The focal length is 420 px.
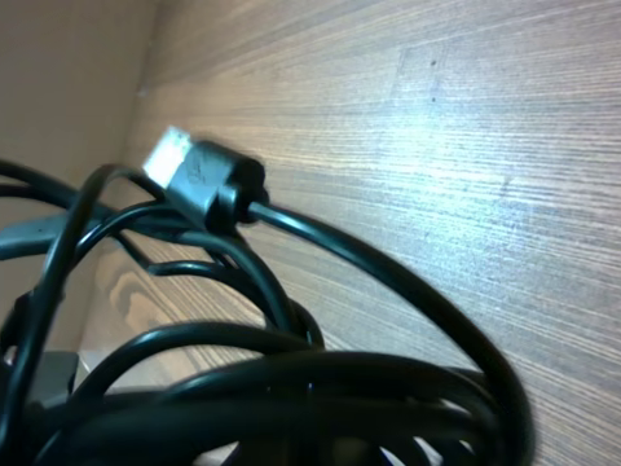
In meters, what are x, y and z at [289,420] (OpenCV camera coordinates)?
(-0.003, 0.030, 0.068)

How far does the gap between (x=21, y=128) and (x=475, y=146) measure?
27.99 inches

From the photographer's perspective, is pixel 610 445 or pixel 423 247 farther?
pixel 423 247

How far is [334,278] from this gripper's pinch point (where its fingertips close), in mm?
231

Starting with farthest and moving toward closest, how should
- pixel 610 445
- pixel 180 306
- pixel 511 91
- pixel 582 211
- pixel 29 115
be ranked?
pixel 29 115 → pixel 180 306 → pixel 511 91 → pixel 582 211 → pixel 610 445

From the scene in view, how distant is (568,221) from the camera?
0.691ft

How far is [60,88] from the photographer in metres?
0.691

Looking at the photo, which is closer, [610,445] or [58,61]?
[610,445]

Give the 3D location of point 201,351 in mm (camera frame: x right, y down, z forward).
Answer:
(-119, 129, 458)

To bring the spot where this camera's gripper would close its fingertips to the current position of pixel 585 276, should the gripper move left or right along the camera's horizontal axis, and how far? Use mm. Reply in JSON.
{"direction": "right", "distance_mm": 134}

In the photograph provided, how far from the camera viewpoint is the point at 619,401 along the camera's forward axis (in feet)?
0.605

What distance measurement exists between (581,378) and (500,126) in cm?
14.1

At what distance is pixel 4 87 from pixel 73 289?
357mm

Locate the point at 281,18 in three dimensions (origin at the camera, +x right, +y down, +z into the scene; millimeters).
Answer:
(-31, -227, 442)

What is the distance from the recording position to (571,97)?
0.219 meters

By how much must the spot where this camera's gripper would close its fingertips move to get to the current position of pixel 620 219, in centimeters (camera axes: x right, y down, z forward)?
(14.5, -4.1, 10.0)

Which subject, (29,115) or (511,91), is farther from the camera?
(29,115)

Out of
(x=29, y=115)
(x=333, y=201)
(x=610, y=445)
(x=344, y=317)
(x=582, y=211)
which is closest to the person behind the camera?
(x=610, y=445)

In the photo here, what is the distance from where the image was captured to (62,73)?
689 millimetres

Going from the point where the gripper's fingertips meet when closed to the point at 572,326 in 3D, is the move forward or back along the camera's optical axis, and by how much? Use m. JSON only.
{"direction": "forward", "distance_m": 0.107}

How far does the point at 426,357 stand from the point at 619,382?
3.89 inches

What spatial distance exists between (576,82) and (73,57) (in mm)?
748

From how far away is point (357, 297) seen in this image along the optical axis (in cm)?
30.6

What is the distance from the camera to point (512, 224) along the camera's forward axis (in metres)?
0.231

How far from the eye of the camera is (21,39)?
64.7cm

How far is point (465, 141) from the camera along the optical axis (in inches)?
10.26

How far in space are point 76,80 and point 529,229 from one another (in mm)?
748
